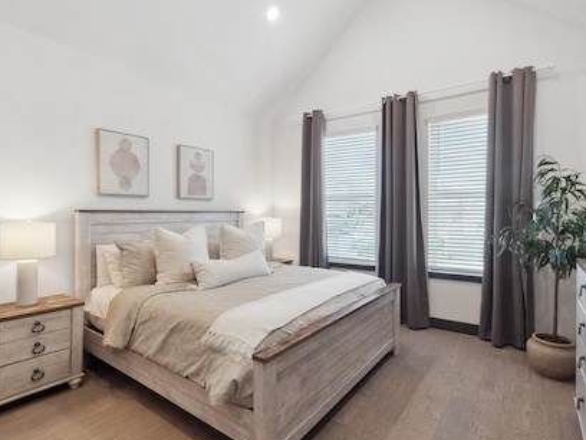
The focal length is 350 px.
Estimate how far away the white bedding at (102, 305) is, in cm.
275.6
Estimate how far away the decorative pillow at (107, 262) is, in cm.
295.9
